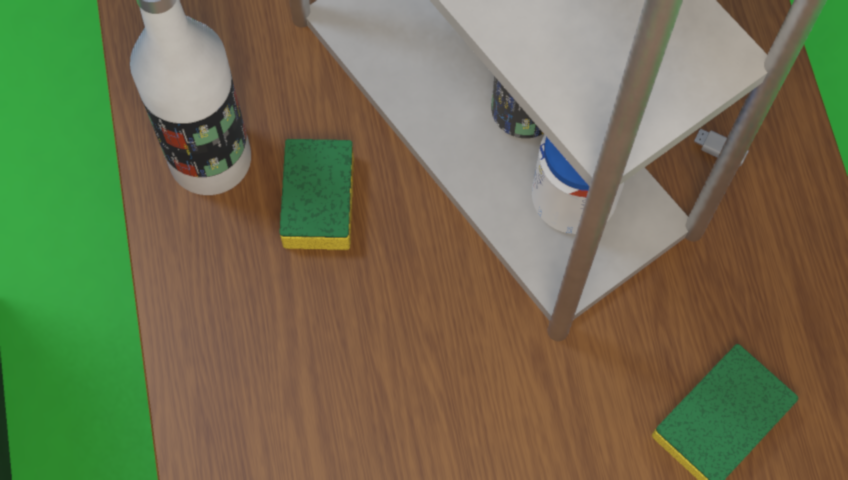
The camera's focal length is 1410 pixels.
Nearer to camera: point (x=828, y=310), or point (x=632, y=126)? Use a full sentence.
Depth-wise, of point (x=828, y=310) and point (x=632, y=126), the nearer is point (x=632, y=126).
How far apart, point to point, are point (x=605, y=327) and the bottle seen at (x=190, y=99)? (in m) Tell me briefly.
Straight-line distance, point (x=605, y=327) to the bottle seen at (x=190, y=99): 0.41 meters.
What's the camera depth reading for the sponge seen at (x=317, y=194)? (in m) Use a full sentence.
The sponge seen at (x=317, y=194) lies at roughly 1.24 meters from the camera.
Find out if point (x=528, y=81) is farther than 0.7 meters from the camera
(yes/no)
yes
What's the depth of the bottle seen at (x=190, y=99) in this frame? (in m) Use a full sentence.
Looking through the camera, the bottle seen at (x=190, y=99) is about 1.10 meters away.
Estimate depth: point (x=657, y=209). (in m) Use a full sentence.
From the viewpoint of this photo, point (x=657, y=209) is 1.26 meters away.
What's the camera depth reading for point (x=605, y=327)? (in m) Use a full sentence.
From the lens, point (x=605, y=327) is about 1.24 meters away.
